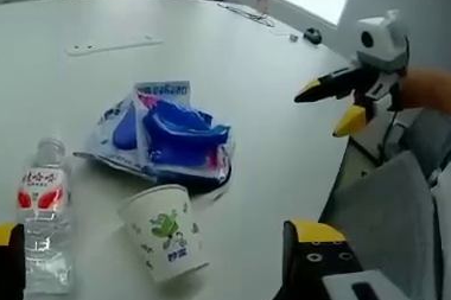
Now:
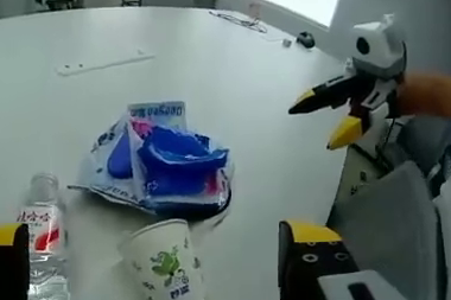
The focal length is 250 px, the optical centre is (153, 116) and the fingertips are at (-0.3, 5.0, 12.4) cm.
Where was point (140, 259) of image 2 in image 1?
[140, 221]
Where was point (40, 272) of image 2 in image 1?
[43, 230]
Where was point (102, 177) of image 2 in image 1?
[107, 147]
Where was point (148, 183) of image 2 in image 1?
[152, 151]
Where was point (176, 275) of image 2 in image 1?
[174, 238]
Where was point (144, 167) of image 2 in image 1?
[148, 136]
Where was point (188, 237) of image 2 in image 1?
[187, 203]
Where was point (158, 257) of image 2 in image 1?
[158, 219]
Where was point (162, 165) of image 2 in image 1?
[165, 135]
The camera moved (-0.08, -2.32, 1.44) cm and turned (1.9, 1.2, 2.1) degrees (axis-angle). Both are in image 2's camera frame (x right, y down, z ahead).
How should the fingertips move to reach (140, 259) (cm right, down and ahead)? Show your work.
In image 1: (140, 221)
Lens distortion: too large to triangulate
Depth ≈ 19.0 cm
Right of the camera ≈ -1.1 cm
Down from the camera ≈ 12.3 cm
Offset = (right, down, depth) - fingertips = (-1.1, 12.3, 19.0) - (-0.3, 5.0, 12.4) = (-0.8, 7.3, 6.6) cm
Between the fingers? no
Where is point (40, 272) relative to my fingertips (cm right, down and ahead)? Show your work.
In image 1: (43, 230)
Lens distortion: too large to triangulate
Depth ≈ 16.4 cm
Right of the camera ≈ -9.5 cm
Down from the camera ≈ 13.1 cm
Offset = (right, down, depth) - fingertips = (-9.5, 13.1, 16.4) - (-0.3, 5.0, 12.4) = (-9.2, 8.1, 4.0) cm
Between the fingers? no
